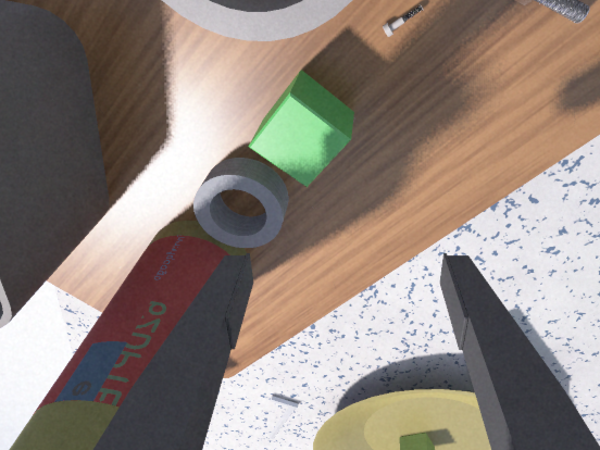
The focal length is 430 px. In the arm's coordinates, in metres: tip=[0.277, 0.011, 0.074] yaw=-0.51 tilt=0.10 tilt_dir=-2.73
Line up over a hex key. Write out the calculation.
Hex key: at (286, 415)
Spot straight below the gripper: (354, 171)
Offset right in the image ≈ -0.057 m
Offset up in the image ≈ -0.247 m
Image right, in the arm's axes = (cos(yaw), sin(yaw)) = (cos(-0.51), sin(-0.51)) = (0.873, -0.488)
Image up, in the arm's axes = (-sin(yaw), cos(yaw)) = (0.488, 0.873)
Move = offset right · image right + offset up · image up = -0.057 · (0.873, -0.488) + (-0.247) · (0.488, 0.873) = (-0.170, -0.188) m
New position = tip + move = (0.277, 0.011) + (-0.170, -0.188) = (0.107, -0.177) m
Distance to move = √((-0.170)² + (-0.188)²) = 0.253 m
Lined up before the move (within 0.02 m)? 0.253 ≥ 0.02, so no
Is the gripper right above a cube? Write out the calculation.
Cube: at (303, 129)
Spot straight below the gripper: (354, 171)
Offset right in the image ≈ -0.022 m
Offset up in the image ≈ 0.041 m
Image right, in the arm's axes = (cos(yaw), sin(yaw)) = (cos(-0.51), sin(-0.51)) = (0.873, -0.488)
Image up, in the arm's axes = (-sin(yaw), cos(yaw)) = (0.488, 0.873)
Move = offset right · image right + offset up · image up = -0.022 · (0.873, -0.488) + 0.041 · (0.488, 0.873) = (0.001, 0.047) m
New position = tip + move = (0.277, 0.011) + (0.001, 0.047) = (0.278, 0.058) m
Distance to move = √(0.001² + 0.047²) = 0.047 m
Lined up (within 0.02 m)? 0.047 ≥ 0.02, so no
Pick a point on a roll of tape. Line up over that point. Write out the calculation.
Roll of tape: at (233, 222)
Spot straight below the gripper: (354, 171)
Offset right in the image ≈ -0.071 m
Offset up in the image ≈ -0.032 m
Image right, in the arm's axes = (cos(yaw), sin(yaw)) = (cos(-0.51), sin(-0.51)) = (0.873, -0.488)
Image up, in the arm's axes = (-sin(yaw), cos(yaw)) = (0.488, 0.873)
Move = offset right · image right + offset up · image up = -0.071 · (0.873, -0.488) + (-0.032) · (0.488, 0.873) = (-0.078, 0.007) m
New position = tip + move = (0.277, 0.011) + (-0.078, 0.007) = (0.199, 0.018) m
Distance to move = √((-0.078)² + 0.007²) = 0.078 m
Lined up before the move (within 0.02 m)? 0.078 ≥ 0.02, so no
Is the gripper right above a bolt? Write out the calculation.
Bolt: at (400, 21)
Spot straight below the gripper: (354, 171)
Offset right in the image ≈ 0.020 m
Offset up in the image ≈ 0.081 m
Image right, in the arm's axes = (cos(yaw), sin(yaw)) = (cos(-0.51), sin(-0.51)) = (0.873, -0.488)
Image up, in the arm's axes = (-sin(yaw), cos(yaw)) = (0.488, 0.873)
Move = offset right · image right + offset up · image up = 0.020 · (0.873, -0.488) + 0.081 · (0.488, 0.873) = (0.057, 0.061) m
New position = tip + move = (0.277, 0.011) + (0.057, 0.061) = (0.334, 0.072) m
Distance to move = √(0.057² + 0.061²) = 0.083 m
Lined up (within 0.02 m)? 0.083 ≥ 0.02, so no
